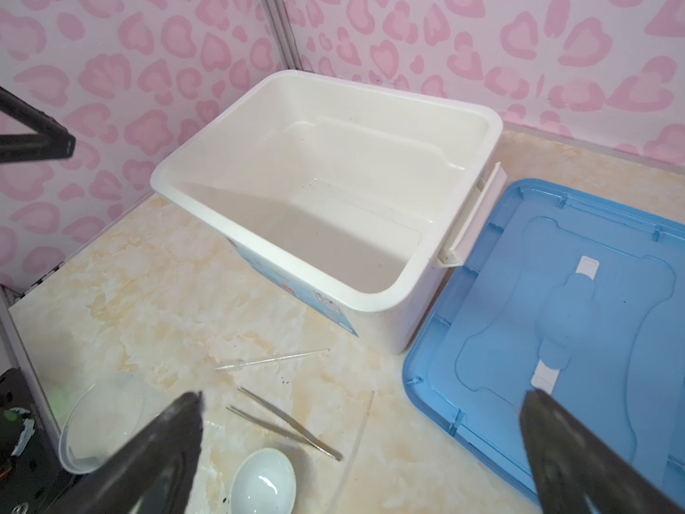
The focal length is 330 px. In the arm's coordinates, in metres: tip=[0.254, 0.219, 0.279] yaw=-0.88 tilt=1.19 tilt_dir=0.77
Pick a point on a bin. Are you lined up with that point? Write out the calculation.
Bin: at (258, 245)
Spot straight below the gripper: (416, 488)
Gap right in the picture ≈ -0.102 m
Gap up in the picture ≈ 0.143 m
Picture right, in the arm's axes = (cos(yaw), sin(yaw)) = (cos(-0.88), sin(-0.88)) = (0.637, -0.771)
Picture up, in the arm's axes = (-sin(yaw), cos(yaw)) = (0.771, 0.637)
Move = gap right × picture right + gap up × picture up = -0.102 × (0.637, -0.771) + 0.143 × (0.771, 0.637) = (0.045, 0.170) m
Goal = tip + move = (0.254, 0.219) + (0.045, 0.170) = (0.299, 0.389) m
Length of the move = √(0.045² + 0.170²) = 0.176 m
Lined up (within 0.02 m)? 0.176 ≥ 0.02, so no
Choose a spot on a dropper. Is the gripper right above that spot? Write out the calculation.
Dropper: at (272, 359)
Spot straight below the gripper: (416, 488)
Gap right in the picture ≈ -0.155 m
Gap up in the picture ≈ 0.118 m
Picture right, in the arm's axes = (cos(yaw), sin(yaw)) = (cos(-0.88), sin(-0.88)) = (0.637, -0.771)
Picture up, in the arm's axes = (-sin(yaw), cos(yaw)) = (0.771, 0.637)
Move = gap right × picture right + gap up × picture up = -0.155 × (0.637, -0.771) + 0.118 × (0.771, 0.637) = (-0.008, 0.195) m
Goal = tip + move = (0.254, 0.219) + (-0.008, 0.195) = (0.246, 0.414) m
Length of the move = √((-0.008)² + 0.195²) = 0.195 m
Lined up (within 0.02 m)? 0.195 ≥ 0.02, so no
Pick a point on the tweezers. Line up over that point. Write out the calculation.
Tweezers: at (290, 423)
Spot straight below the gripper: (416, 488)
Gap right in the picture ≈ -0.126 m
Gap up in the picture ≈ 0.053 m
Picture right, in the arm's axes = (cos(yaw), sin(yaw)) = (cos(-0.88), sin(-0.88)) = (0.637, -0.771)
Picture up, in the arm's axes = (-sin(yaw), cos(yaw)) = (0.771, 0.637)
Move = gap right × picture right + gap up × picture up = -0.126 × (0.637, -0.771) + 0.053 × (0.771, 0.637) = (-0.039, 0.131) m
Goal = tip + move = (0.254, 0.219) + (-0.039, 0.131) = (0.215, 0.350) m
Length of the move = √((-0.039)² + 0.131²) = 0.137 m
Lined up before moving (within 0.02 m)? 0.137 ≥ 0.02, so no
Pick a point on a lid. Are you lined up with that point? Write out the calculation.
Lid: at (628, 309)
Spot straight below the gripper: (416, 488)
Gap right in the picture ≈ 0.241 m
Gap up in the picture ≈ 0.135 m
Picture right, in the arm's axes = (cos(yaw), sin(yaw)) = (cos(-0.88), sin(-0.88)) = (0.637, -0.771)
Picture up, in the arm's axes = (-sin(yaw), cos(yaw)) = (0.771, 0.637)
Move = gap right × picture right + gap up × picture up = 0.241 × (0.637, -0.771) + 0.135 × (0.771, 0.637) = (0.258, -0.100) m
Goal = tip + move = (0.254, 0.219) + (0.258, -0.100) = (0.512, 0.119) m
Length of the move = √(0.258² + (-0.100)²) = 0.277 m
Lined up (within 0.02 m)? 0.277 ≥ 0.02, so no
